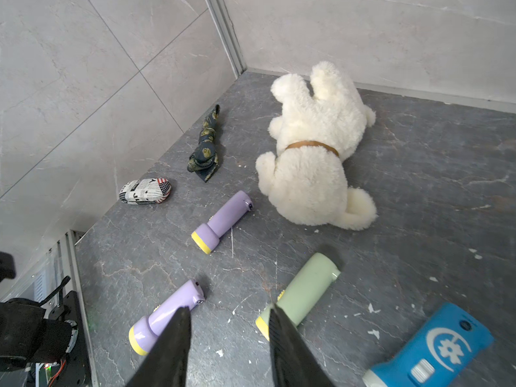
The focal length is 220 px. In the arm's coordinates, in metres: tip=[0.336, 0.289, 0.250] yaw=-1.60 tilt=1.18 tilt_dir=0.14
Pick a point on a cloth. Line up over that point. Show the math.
Cloth: at (205, 159)
Spot straight below the gripper: (308, 359)
Error right in the image ≈ -0.153 m
Error up in the image ≈ 0.352 m
Image right, in the arm's axes = (cos(yaw), sin(yaw)) = (cos(-1.60), sin(-1.60)) = (-0.029, -1.000)
Image up, in the arm's axes = (-sin(yaw), cos(yaw)) = (1.000, -0.029)
Move = error right × image right + error up × image up = -0.153 × (-0.029, -1.000) + 0.352 × (1.000, -0.029) = (0.356, 0.143) m
Goal = tip + move = (0.336, 0.289) + (0.356, 0.143) = (0.692, 0.432) m
Distance to move = √(0.356² + 0.143²) = 0.384 m
Lined up before moving (within 0.02 m)? 0.384 ≥ 0.02, so no
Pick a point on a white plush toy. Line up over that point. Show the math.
White plush toy: at (318, 130)
Spot straight below the gripper: (308, 359)
Error right in the image ≈ 0.080 m
Error up in the image ≈ 0.244 m
Image right, in the arm's axes = (cos(yaw), sin(yaw)) = (cos(-1.60), sin(-1.60)) = (-0.029, -1.000)
Image up, in the arm's axes = (-sin(yaw), cos(yaw)) = (1.000, -0.029)
Move = error right × image right + error up × image up = 0.080 × (-0.029, -1.000) + 0.244 × (1.000, -0.029) = (0.242, -0.087) m
Goal = tip + move = (0.336, 0.289) + (0.242, -0.087) = (0.578, 0.202) m
Distance to move = √(0.242² + (-0.087)²) = 0.257 m
Lined up before moving (within 0.02 m)? 0.257 ≥ 0.02, so no
